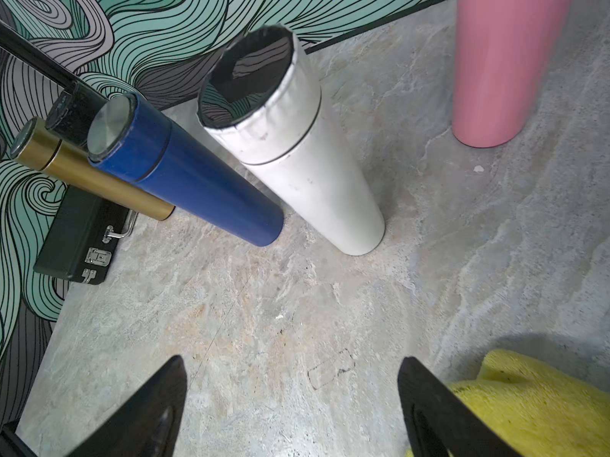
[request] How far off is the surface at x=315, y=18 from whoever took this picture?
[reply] 44.8 cm
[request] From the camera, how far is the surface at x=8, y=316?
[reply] 52.1 cm
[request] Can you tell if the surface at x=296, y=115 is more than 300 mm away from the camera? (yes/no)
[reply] no
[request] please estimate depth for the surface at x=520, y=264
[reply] 24.6 cm
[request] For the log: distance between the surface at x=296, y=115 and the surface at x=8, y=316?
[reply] 79.2 cm
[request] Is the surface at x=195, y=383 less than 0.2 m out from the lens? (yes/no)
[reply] no
